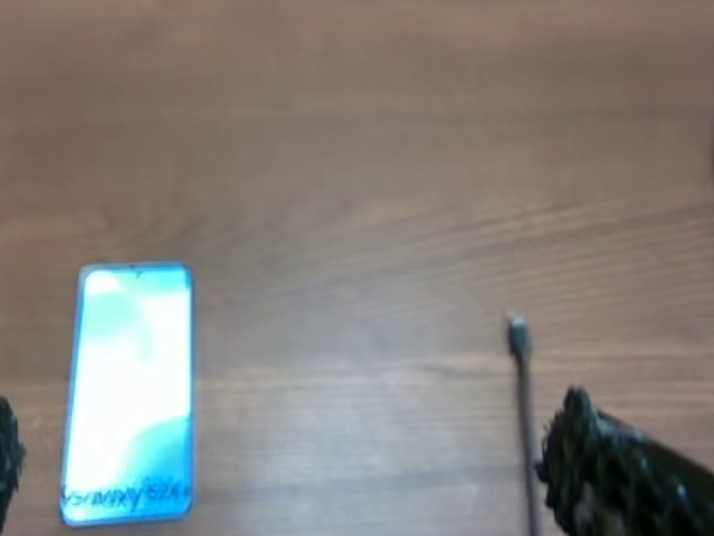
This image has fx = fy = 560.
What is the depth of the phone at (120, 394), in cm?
35.3
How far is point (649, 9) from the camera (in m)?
0.58
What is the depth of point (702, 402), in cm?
38.4
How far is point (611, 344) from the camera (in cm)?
39.9
